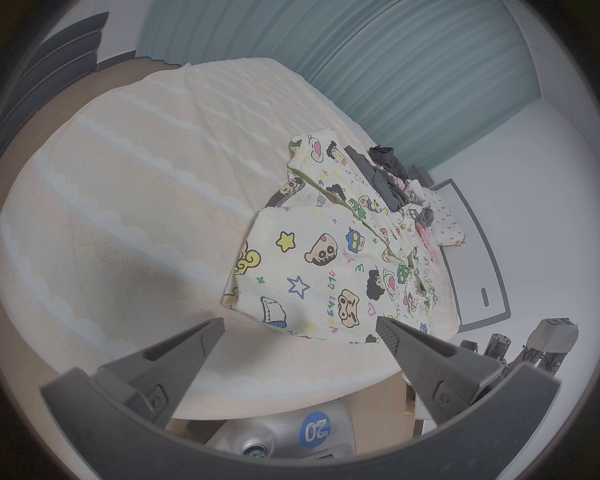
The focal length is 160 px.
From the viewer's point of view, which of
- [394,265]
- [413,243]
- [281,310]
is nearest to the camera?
[281,310]

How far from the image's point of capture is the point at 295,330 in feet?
0.434

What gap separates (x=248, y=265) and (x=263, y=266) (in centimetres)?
1.4

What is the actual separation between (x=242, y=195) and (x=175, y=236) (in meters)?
0.085

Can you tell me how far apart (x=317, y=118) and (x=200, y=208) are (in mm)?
542

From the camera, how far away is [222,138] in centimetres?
18.7

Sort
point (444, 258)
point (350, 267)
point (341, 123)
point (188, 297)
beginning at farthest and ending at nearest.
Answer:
point (444, 258) > point (341, 123) > point (350, 267) > point (188, 297)

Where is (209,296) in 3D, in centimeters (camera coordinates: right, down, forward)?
(-6.9, 4.4, 11.1)

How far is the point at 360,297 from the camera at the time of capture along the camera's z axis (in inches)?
8.23

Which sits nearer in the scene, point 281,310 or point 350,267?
point 281,310

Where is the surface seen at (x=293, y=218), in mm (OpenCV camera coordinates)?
(-6, -23, 184)

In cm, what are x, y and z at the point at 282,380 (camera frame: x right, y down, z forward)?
(-1.3, 12.0, 11.0)

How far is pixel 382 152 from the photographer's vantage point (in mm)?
674

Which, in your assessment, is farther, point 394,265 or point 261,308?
point 394,265

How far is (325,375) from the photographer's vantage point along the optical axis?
0.443 feet

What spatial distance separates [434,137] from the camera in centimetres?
123.2

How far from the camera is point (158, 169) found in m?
0.119

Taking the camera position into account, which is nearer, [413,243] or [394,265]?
[394,265]

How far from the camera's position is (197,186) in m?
0.140

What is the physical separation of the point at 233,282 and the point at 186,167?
0.128 meters

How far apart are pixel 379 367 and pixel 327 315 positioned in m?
0.147

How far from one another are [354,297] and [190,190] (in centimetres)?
22.7

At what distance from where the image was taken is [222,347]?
0.323ft
